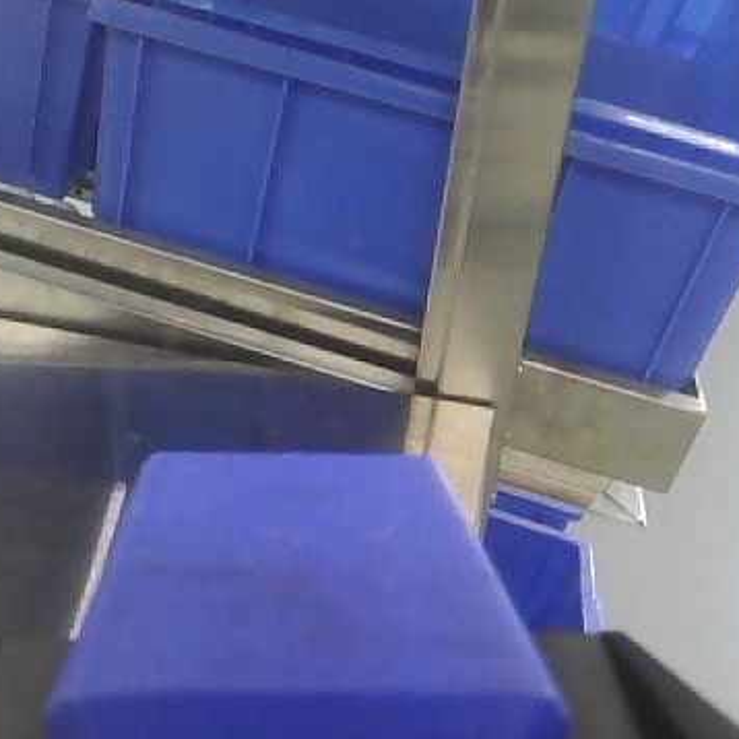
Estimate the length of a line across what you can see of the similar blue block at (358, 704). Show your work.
Real size ~ 3.9 cm
Edge pixels: (52, 704), (562, 704)
Apparent size = 562 - 52 = 510 px
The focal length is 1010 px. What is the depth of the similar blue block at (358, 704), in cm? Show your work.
Depth = focal length * real size / apparent size = 1010 * 3.9 / 510 = 7.7 cm
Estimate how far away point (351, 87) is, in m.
0.639
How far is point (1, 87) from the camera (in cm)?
75.1
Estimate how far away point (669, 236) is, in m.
0.638
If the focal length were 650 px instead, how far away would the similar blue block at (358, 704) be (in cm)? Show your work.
Depth = focal length * real size / apparent size = 650 * 3.9 / 510 = 5.0 cm
